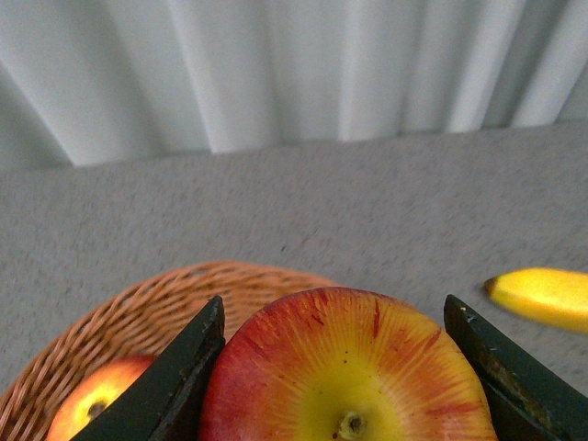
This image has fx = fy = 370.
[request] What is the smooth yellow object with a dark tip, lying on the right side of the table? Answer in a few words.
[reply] a banana
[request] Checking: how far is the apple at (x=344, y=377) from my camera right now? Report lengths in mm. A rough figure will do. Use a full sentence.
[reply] The camera depth at the apple at (x=344, y=377) is 72 mm.
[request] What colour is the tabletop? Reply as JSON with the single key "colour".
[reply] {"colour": "grey"}
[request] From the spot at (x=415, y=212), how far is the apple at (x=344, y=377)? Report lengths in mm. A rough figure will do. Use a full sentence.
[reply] Going straight from the spot at (x=415, y=212) to the apple at (x=344, y=377) covers 270 mm.
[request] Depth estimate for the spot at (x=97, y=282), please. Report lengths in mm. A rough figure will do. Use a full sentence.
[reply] From the lens, the spot at (x=97, y=282) is about 295 mm away.
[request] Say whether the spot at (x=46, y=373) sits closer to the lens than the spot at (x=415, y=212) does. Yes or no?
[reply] Yes.
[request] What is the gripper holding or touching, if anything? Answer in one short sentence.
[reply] The gripper is holding a round red and yellow fruit.
